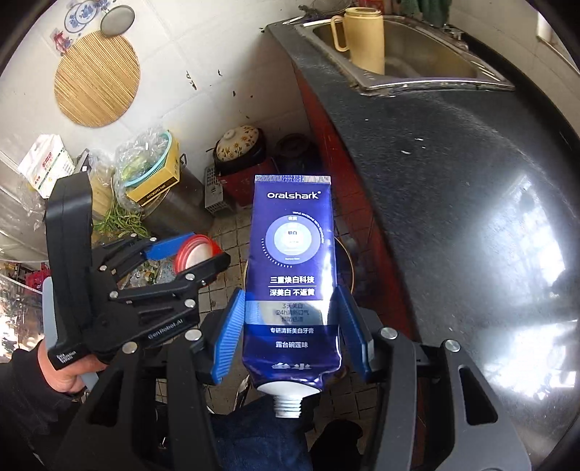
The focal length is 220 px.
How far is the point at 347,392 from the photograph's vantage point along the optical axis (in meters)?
0.704

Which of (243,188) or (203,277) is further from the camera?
(243,188)

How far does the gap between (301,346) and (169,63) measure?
99.5 centimetres

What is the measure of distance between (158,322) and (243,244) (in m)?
0.967

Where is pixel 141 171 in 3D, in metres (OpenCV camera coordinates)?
(-0.590, -0.263, 0.708)

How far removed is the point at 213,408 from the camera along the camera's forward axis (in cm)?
77.9

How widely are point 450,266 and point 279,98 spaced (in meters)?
0.972

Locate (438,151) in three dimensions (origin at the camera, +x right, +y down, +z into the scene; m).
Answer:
(0.160, -0.094, 0.190)

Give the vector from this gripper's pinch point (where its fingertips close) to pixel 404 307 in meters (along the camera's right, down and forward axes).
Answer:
(0.092, 0.021, 0.030)

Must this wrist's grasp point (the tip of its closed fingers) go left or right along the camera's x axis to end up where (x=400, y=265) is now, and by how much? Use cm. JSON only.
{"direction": "right", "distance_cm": 8.8}

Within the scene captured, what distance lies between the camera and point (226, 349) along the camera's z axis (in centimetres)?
8.0

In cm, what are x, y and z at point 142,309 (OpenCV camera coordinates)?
(-9.3, 4.5, 11.2)

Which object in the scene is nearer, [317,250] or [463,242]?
[317,250]

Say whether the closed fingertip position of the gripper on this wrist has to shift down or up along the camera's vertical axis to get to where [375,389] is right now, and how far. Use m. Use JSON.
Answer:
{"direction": "down", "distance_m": 0.558}

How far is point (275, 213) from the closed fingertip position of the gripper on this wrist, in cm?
5.2

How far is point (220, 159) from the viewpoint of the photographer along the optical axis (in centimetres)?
89.3

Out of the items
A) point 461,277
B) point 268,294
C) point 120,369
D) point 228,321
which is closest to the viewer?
point 120,369

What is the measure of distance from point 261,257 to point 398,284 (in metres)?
0.117

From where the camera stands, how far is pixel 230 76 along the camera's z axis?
0.708 meters

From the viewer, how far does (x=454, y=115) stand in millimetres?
200

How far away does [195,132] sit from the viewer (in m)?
0.919

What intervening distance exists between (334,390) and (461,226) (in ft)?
2.724

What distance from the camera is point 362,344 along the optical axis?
0.072 meters

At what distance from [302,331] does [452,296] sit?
132 millimetres

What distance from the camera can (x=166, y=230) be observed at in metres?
0.951

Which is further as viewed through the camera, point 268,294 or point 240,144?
point 240,144

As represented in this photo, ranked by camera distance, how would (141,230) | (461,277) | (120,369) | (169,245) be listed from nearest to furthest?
1. (120,369)
2. (461,277)
3. (169,245)
4. (141,230)
